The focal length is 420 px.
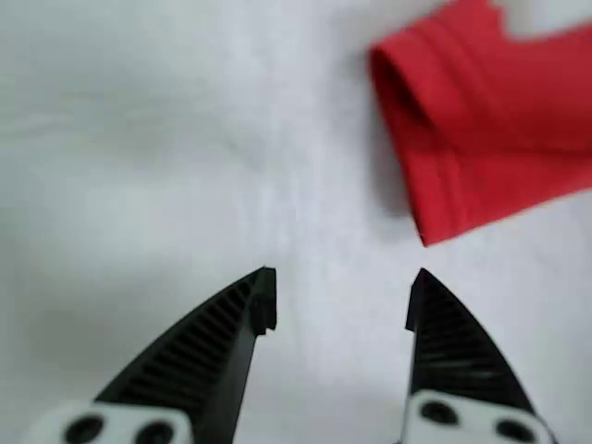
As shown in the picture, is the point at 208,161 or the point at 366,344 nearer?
the point at 208,161

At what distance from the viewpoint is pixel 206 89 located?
14.9 centimetres

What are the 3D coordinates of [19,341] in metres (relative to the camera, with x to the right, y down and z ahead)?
(-0.132, 0.057, 0.200)

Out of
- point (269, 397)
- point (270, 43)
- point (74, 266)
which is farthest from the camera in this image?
point (269, 397)

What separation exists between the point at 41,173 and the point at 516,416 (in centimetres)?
17.1

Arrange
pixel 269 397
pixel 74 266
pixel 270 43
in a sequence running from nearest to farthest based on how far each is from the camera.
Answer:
pixel 270 43 → pixel 74 266 → pixel 269 397

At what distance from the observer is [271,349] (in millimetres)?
208

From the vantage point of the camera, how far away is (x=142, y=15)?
13.8 centimetres

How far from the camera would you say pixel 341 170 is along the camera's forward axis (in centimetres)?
16.4

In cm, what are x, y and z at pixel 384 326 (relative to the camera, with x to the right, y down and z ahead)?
(4.3, 5.1, 20.3)

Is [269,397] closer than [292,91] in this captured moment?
No

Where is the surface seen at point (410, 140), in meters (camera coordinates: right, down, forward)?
(0.043, -0.031, 0.158)

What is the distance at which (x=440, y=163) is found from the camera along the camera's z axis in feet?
0.530

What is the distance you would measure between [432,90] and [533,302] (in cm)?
11.9

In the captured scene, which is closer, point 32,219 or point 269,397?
point 32,219

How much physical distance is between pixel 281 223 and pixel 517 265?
0.108 metres

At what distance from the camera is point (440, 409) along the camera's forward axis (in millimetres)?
76

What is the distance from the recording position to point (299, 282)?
7.45 inches

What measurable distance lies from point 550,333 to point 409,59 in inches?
6.18

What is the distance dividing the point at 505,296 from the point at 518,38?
113 mm

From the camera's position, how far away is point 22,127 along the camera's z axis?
0.153 meters

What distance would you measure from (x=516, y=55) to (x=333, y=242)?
0.316 feet

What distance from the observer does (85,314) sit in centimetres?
19.4
